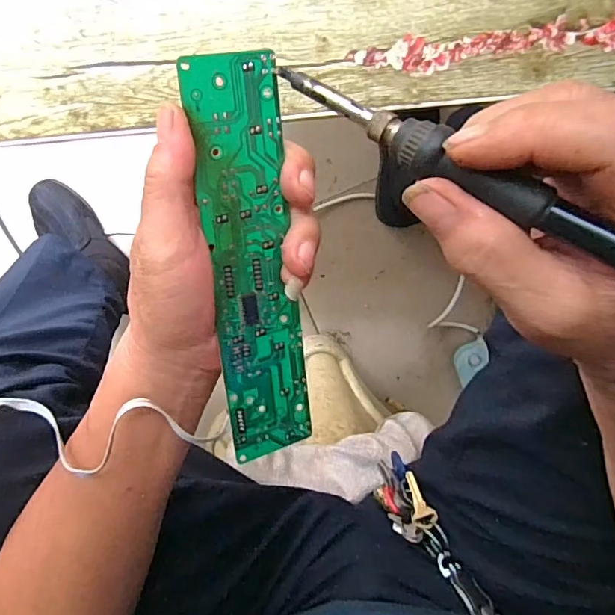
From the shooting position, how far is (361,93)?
0.27 metres

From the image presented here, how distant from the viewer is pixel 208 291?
0.21 meters

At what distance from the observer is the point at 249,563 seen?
1.427 feet

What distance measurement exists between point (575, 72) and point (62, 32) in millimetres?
306

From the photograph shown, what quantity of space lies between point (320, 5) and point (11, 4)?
0.610 ft

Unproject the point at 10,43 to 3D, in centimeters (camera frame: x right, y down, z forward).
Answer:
(-18.1, -16.1, 24.5)

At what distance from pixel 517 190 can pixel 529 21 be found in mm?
171

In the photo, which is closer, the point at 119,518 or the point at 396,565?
the point at 119,518

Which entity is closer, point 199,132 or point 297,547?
point 199,132

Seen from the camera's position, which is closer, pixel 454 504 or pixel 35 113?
pixel 35 113

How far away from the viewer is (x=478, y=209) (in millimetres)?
171

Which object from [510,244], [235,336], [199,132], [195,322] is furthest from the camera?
[235,336]

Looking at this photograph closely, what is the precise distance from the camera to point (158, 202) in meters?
0.19

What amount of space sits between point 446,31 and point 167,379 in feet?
0.83

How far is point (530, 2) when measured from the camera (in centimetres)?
26.6

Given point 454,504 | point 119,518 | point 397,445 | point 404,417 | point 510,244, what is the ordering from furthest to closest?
point 404,417, point 397,445, point 454,504, point 119,518, point 510,244

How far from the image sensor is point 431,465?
463mm

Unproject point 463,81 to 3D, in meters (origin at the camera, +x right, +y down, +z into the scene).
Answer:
(0.091, -0.137, 0.277)

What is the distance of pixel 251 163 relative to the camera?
212mm

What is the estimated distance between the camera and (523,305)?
178mm

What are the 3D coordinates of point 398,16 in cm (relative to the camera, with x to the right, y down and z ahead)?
(5.2, -17.2, 26.2)

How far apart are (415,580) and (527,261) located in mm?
348

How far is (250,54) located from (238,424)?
7.30 inches
